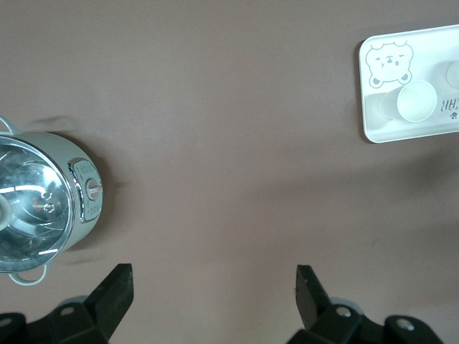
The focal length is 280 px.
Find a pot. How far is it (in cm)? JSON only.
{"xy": [51, 191], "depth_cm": 53.4}
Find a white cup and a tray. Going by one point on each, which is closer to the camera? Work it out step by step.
White cup: pixel (412, 102), depth ≈ 51.6 cm
Tray: pixel (394, 60), depth ≈ 58.5 cm
Comparison: 51.6 < 58.5
Closer: white cup
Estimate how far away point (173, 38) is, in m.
0.565
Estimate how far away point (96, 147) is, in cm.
59.3
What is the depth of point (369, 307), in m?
0.673
